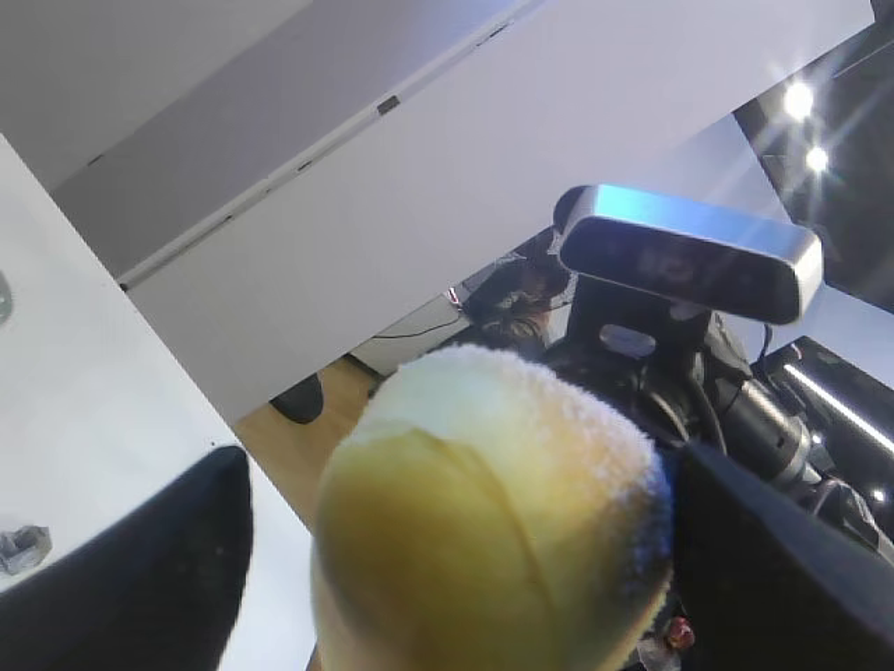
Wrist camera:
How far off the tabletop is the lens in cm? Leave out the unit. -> 36.4
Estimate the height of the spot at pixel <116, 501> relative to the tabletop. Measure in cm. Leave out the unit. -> 0.0
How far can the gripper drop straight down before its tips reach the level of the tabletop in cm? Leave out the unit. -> 33.0
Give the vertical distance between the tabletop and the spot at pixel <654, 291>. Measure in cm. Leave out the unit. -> 38.8
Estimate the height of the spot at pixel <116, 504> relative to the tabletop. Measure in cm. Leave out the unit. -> 0.0
